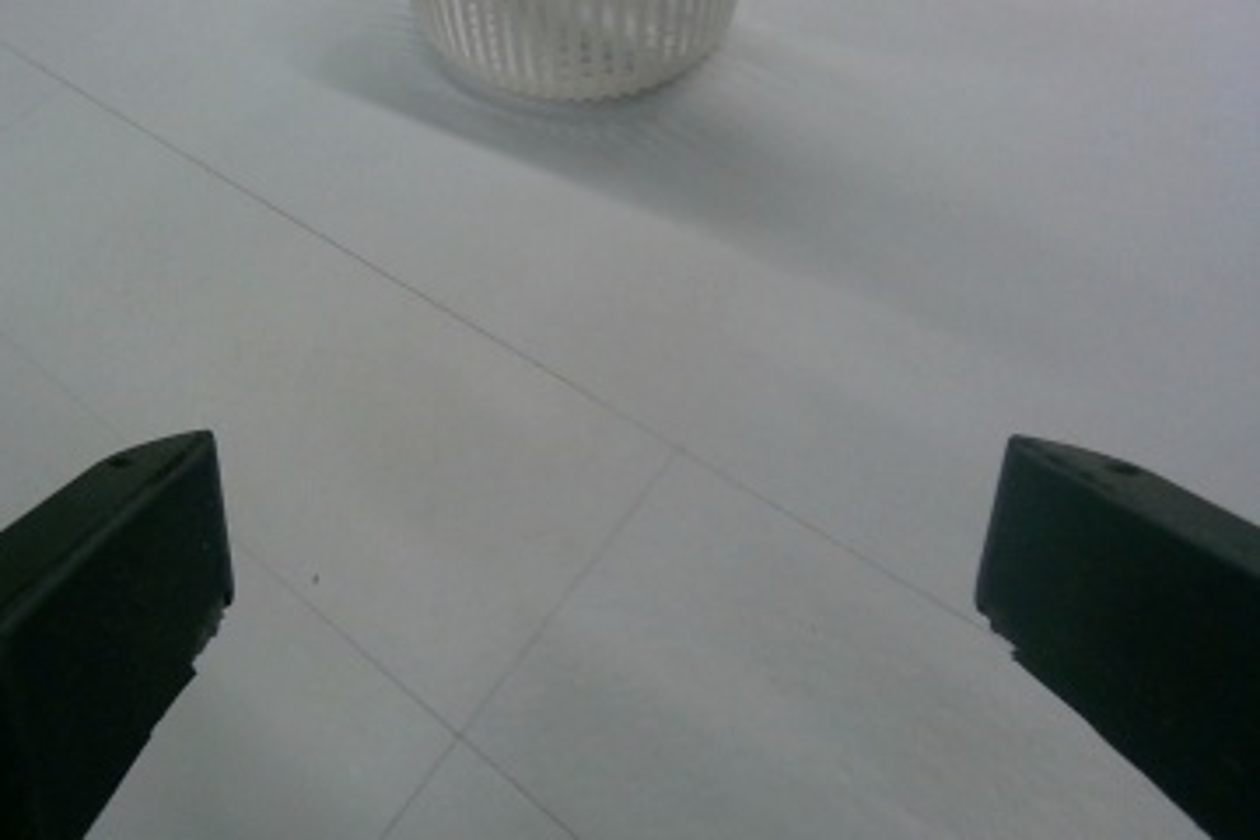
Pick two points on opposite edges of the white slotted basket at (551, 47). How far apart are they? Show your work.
Physical size ≈ 9.7 cm
Edges: (442, 49), (712, 49)
Apparent size = 712 - 442 = 270 px
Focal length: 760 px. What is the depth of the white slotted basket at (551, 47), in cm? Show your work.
Distance from the camera = focal length × physical size / apparent size = 760 × 9.7 / 270 = 27.3 cm
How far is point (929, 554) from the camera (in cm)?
18.8
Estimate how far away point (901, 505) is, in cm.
19.5
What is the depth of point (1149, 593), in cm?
7.1
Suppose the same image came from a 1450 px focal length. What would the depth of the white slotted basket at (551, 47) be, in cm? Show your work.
Distance from the camera = focal length × physical size / apparent size = 1450 × 9.7 / 270 = 52.1 cm
